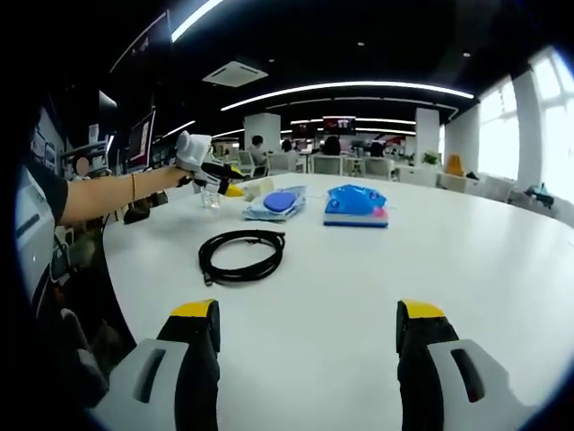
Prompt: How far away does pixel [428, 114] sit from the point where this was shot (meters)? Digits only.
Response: 4.082

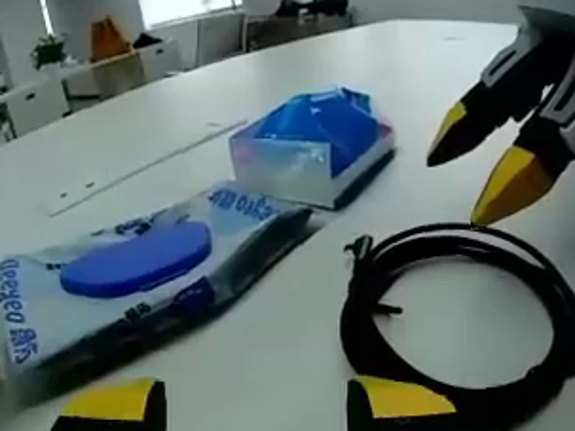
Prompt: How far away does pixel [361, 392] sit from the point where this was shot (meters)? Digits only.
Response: 0.100

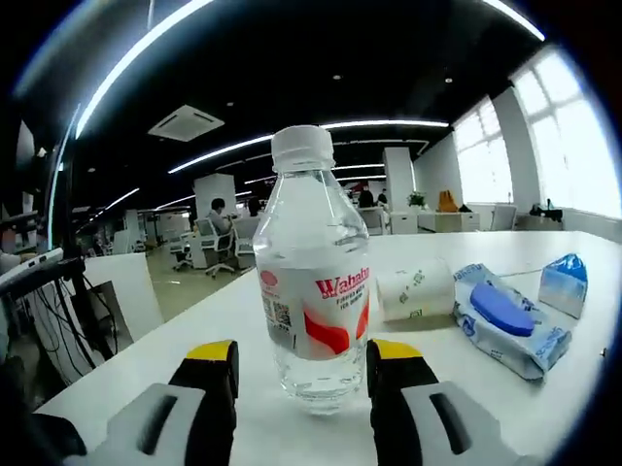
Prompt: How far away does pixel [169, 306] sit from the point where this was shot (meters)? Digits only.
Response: 2.139

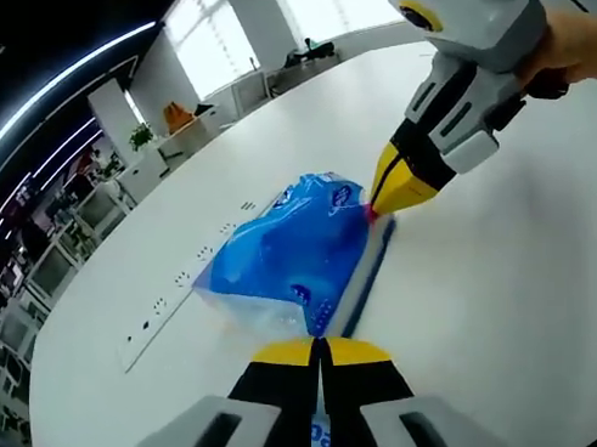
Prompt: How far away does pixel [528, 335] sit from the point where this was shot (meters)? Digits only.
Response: 0.089

